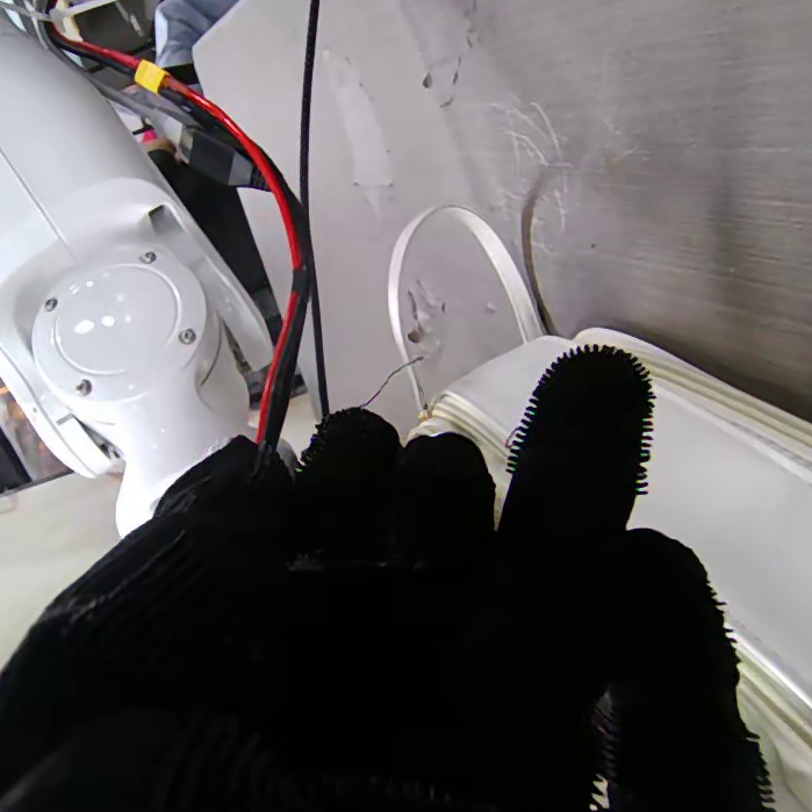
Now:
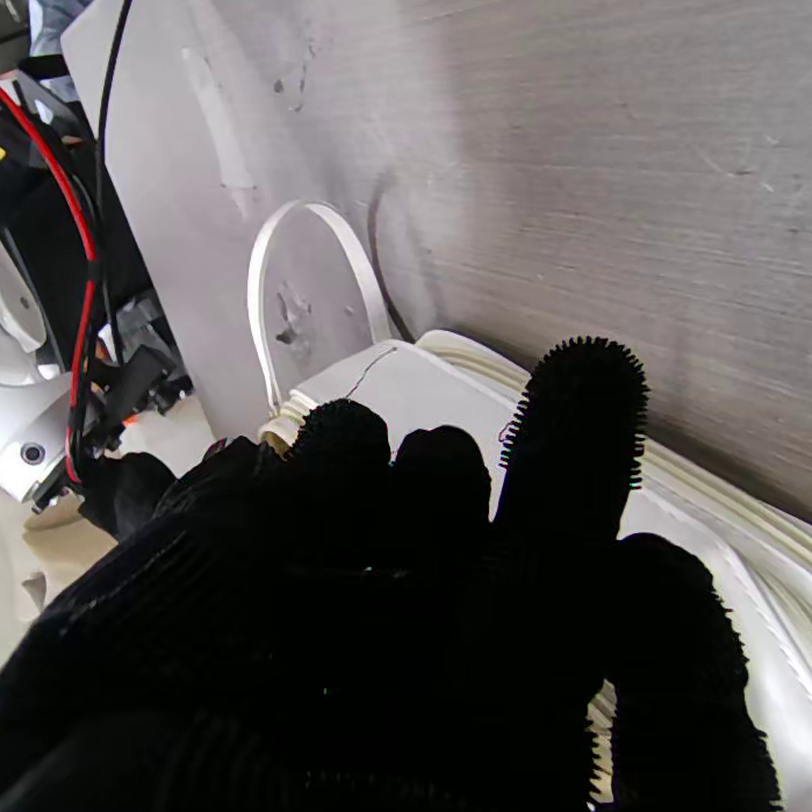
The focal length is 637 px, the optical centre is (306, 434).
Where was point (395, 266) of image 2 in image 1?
[549, 262]
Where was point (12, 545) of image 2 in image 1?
hidden
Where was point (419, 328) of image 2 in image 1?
[574, 326]
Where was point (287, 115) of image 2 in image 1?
[434, 111]
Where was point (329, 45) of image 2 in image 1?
[489, 36]
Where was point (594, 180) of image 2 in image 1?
[811, 163]
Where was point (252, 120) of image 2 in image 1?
[395, 117]
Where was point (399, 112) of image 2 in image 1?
[567, 100]
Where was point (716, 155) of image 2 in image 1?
out of view
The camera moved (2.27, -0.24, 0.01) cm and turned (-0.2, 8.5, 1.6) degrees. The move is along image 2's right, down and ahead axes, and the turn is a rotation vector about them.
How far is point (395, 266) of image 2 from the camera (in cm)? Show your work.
Same point in image 1: (549, 262)
Lens distortion: small
Corrected for the turn = (549, 262) rotated by (0.2, -8.5, -1.6) degrees = (441, 262)
Parallax in x = 441 - 395 = 46 px
Pixels from centre = 441 - 306 = 135 px
Depth = (focal length * move right - pixels from centre * move ahead) / parallax = (637 * 2.27 - 135 * 0.01) / 46 = (1445.99 - 1.35) / 46 = 1444.64 / 46 = 31.4 cm
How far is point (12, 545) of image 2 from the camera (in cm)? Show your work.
Same point in image 1: hidden, so can't triangulate
Depth ≈ 89.7 cm
